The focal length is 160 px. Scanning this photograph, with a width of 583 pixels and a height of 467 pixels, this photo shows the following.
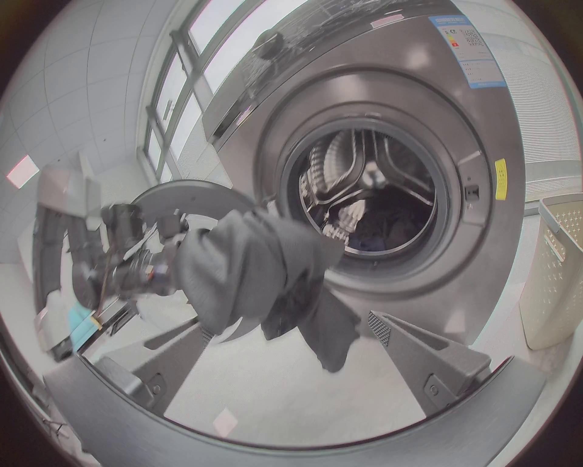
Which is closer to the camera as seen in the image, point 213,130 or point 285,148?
point 285,148

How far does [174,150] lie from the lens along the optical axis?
6.126ft

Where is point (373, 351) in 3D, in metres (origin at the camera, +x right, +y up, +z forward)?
(0.261, -0.380, 0.396)

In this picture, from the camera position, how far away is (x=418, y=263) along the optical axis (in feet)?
0.782

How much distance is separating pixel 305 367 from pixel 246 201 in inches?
22.27

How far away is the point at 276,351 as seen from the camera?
54.8 cm

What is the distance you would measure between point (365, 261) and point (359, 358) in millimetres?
339

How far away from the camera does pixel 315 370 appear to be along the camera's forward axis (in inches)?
16.48

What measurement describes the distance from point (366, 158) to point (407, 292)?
0.386 meters

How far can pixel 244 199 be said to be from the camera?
0.341 meters

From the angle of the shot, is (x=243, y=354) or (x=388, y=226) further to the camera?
(x=243, y=354)

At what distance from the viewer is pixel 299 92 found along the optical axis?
194 mm

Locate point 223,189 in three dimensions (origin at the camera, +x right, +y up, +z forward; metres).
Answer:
(-0.150, 0.094, 0.318)

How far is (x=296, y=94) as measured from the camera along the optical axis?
7.82 inches

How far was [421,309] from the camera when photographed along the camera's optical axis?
27.2 cm

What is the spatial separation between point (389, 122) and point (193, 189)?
370 mm

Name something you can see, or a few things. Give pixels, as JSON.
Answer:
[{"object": "garment", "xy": [237, 267]}]

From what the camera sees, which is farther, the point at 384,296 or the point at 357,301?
the point at 357,301
